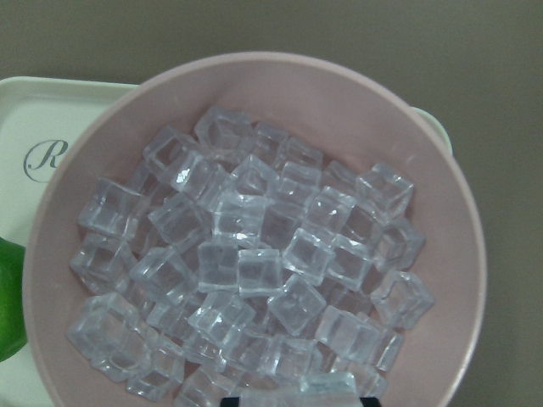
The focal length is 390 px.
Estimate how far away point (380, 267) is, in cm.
21.5
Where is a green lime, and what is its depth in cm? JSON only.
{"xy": [12, 253], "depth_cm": 22.2}
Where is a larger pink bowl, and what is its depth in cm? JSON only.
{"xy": [344, 114], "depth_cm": 19.1}
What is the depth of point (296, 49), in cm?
26.6
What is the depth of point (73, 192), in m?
0.192
